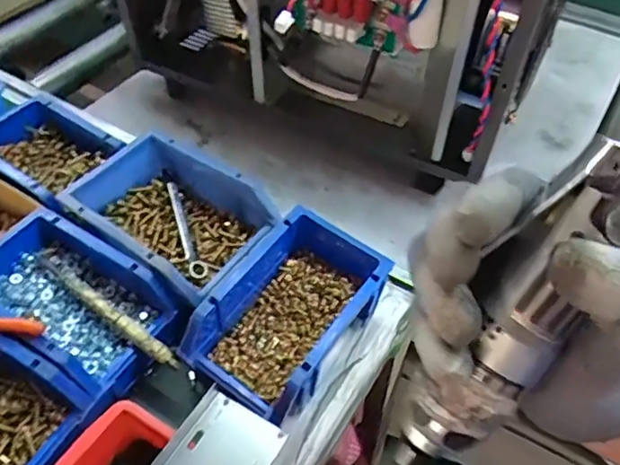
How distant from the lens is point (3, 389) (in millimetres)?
426

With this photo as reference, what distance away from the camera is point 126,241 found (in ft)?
1.52

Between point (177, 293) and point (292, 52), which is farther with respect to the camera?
point (292, 52)

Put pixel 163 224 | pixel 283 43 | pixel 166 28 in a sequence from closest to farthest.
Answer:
1. pixel 163 224
2. pixel 283 43
3. pixel 166 28

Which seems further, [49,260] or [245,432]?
[49,260]

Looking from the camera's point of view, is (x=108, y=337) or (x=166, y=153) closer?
(x=108, y=337)

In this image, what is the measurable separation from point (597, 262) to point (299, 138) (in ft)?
1.79

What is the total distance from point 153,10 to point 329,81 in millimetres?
245

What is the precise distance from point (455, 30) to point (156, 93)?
41.4 centimetres

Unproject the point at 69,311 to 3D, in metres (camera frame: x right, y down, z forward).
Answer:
(-0.207, 0.068, 0.470)

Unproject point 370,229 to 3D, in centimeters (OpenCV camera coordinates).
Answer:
(6.8, -0.4, 61.2)

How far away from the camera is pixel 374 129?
65.1 centimetres

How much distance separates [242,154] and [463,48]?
0.974ft

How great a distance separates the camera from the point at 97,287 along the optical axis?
0.49 metres

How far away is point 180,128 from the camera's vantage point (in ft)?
2.39

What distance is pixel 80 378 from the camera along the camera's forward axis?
1.330 feet

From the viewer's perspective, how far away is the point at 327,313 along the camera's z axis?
467mm

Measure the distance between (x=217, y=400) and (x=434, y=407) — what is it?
20.6 centimetres

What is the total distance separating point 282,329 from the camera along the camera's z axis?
0.47 meters

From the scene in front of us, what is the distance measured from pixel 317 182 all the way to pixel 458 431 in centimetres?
45.0

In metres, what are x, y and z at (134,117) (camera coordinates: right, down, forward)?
(-0.242, -0.159, 0.750)

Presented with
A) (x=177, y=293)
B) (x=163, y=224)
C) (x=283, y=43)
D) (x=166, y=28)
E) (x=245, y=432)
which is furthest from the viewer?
(x=166, y=28)

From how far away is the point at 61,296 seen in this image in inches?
18.74
